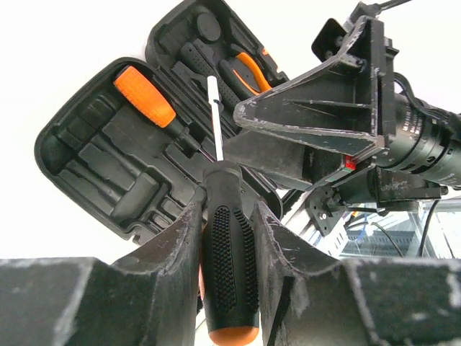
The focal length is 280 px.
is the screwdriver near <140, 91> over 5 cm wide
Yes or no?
No
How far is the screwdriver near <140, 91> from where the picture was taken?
Depth: 0.26 m.
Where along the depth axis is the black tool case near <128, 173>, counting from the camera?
0.26 m, roughly.
